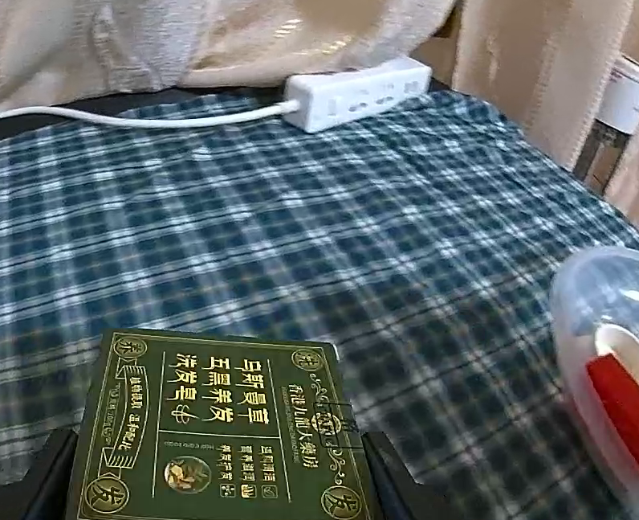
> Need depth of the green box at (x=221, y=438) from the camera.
Looks like 10.0 cm.
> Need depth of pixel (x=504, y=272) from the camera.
Looks like 31.2 cm.
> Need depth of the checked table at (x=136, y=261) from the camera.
Looks like 26.5 cm.
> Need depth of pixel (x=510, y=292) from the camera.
Looks like 29.9 cm.
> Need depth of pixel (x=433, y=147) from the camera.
Looks like 43.8 cm.
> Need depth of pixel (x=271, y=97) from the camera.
Looks like 45.4 cm.
